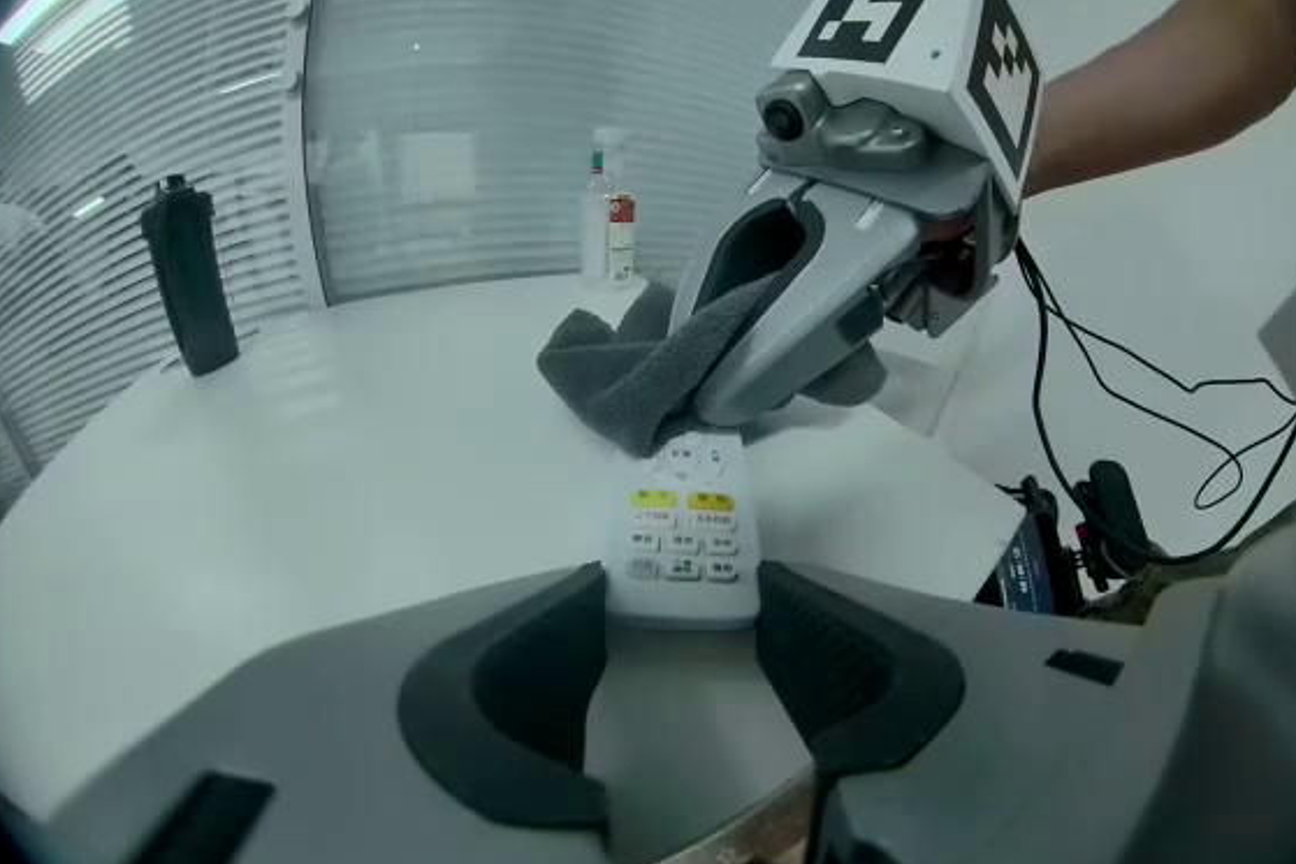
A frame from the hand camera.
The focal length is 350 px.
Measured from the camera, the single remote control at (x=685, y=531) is 10.5 centimetres away.
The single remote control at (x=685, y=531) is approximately 4.3 centimetres in width.
